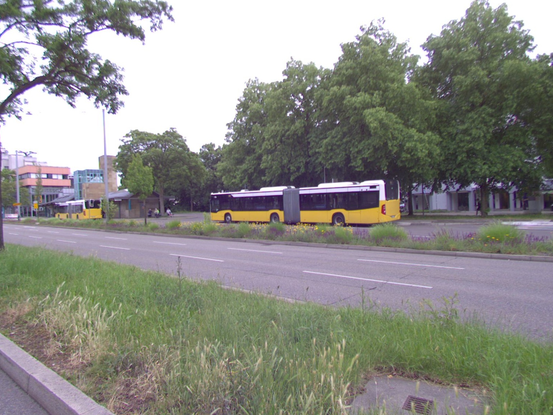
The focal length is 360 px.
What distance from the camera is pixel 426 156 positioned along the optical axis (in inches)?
1055

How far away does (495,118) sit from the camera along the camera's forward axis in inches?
1050

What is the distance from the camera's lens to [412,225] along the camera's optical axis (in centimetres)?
2533

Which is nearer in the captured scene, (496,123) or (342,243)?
(342,243)

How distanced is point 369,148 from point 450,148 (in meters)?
6.12

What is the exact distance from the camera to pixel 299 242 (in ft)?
56.3

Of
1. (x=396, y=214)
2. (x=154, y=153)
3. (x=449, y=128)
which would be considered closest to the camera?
(x=396, y=214)

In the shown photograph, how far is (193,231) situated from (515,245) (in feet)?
54.6

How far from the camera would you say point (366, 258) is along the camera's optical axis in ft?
40.2

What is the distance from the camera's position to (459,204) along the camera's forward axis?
2220 inches

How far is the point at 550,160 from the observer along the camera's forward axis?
28015 mm

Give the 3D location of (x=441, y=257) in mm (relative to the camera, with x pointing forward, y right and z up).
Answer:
(12225, 5340, -1577)

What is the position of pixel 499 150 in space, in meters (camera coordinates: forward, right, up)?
(26.87, 15.62, 3.86)

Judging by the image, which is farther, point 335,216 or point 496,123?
point 496,123

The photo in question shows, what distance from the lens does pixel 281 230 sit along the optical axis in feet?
62.5

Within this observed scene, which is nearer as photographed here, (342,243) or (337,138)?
(342,243)

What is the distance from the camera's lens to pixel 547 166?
2928 cm

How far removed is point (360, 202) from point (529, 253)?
13157mm

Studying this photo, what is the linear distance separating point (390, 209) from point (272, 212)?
378 inches

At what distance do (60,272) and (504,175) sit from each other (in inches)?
1189

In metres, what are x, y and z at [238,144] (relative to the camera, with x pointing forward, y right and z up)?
(38.24, -3.99, 6.50)

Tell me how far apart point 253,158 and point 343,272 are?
29315 mm

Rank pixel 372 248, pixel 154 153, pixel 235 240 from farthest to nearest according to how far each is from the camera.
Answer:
pixel 154 153, pixel 235 240, pixel 372 248
